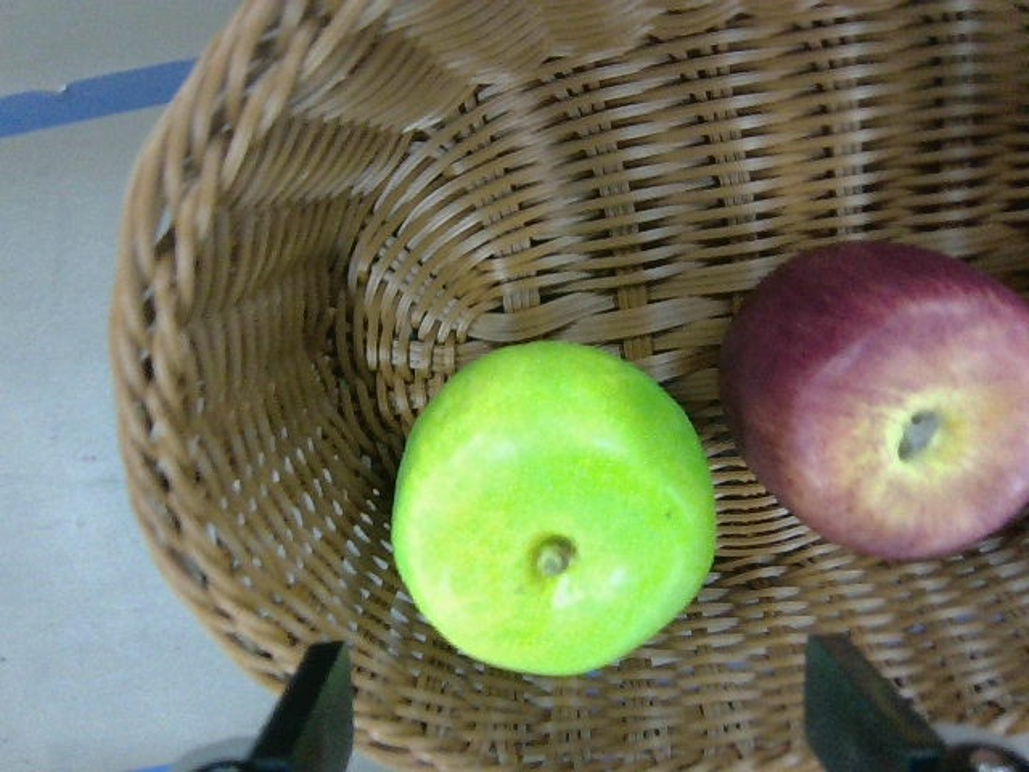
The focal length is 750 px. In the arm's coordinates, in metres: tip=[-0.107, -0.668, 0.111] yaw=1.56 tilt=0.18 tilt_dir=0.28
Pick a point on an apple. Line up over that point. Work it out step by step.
Apple: pixel (552, 537)
Going straight down, the gripper lands at: (561, 598)
Error right in the picture ≈ -0.001 m
Error up in the picture ≈ 0.016 m
Picture right, in the arm's axes = (cos(yaw), sin(yaw)) = (cos(1.56), sin(1.56)) = (0.011, 1.000)
Picture up, in the arm's axes = (-sin(yaw), cos(yaw)) = (-1.000, 0.011)
Move = error right × picture right + error up × picture up = -0.001 × (0.011, 1.000) + 0.016 × (-1.000, 0.011) = (-0.016, -0.001) m
Goal = tip + move = (-0.107, -0.668) + (-0.016, -0.001) = (-0.123, -0.669) m
Distance to move = √((-0.016)² + (-0.001)²) = 0.016 m
Lined up before moving (within 0.02 m)? 0.016 < 0.02, so yes
